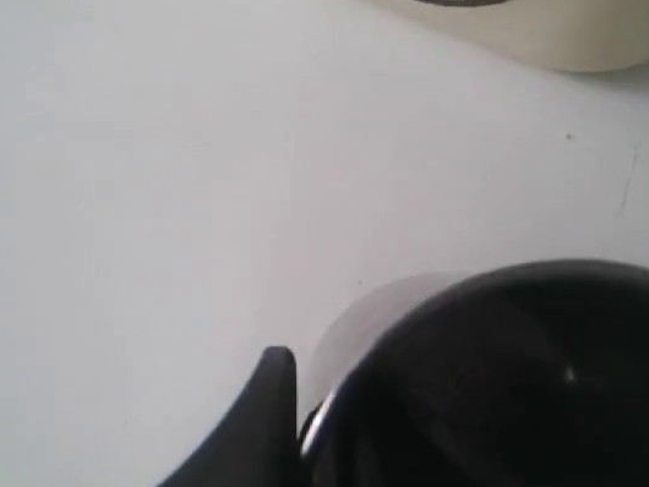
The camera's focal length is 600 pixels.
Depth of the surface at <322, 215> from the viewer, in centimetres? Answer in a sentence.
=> The surface at <322, 215> has a depth from the camera of 20.0 cm.
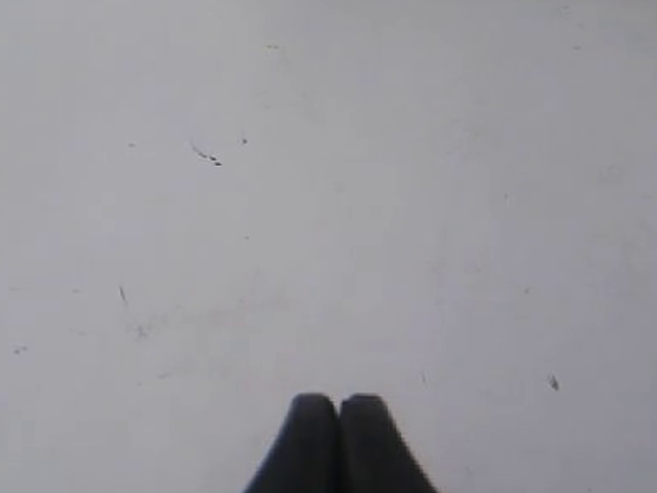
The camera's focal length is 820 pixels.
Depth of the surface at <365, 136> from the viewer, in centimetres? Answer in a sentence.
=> The surface at <365, 136> has a depth from the camera of 32.7 cm.
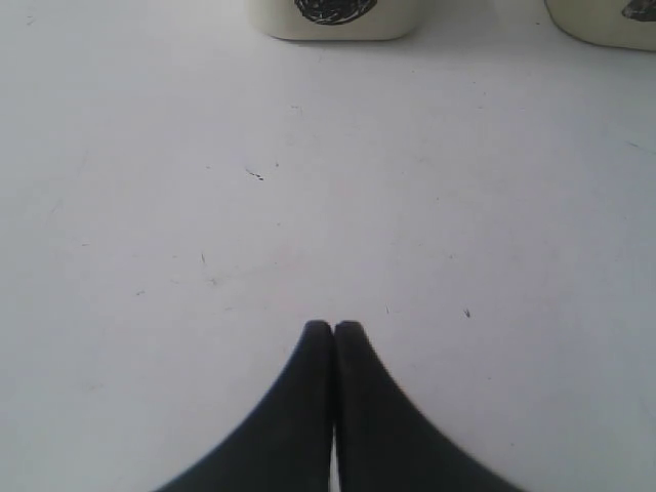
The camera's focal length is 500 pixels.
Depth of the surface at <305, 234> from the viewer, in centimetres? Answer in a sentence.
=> The surface at <305, 234> has a depth from the camera of 28.2 cm.
